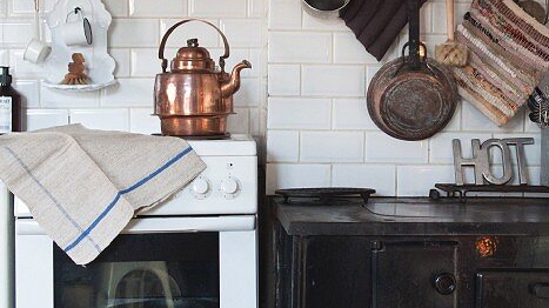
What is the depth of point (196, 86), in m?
2.936
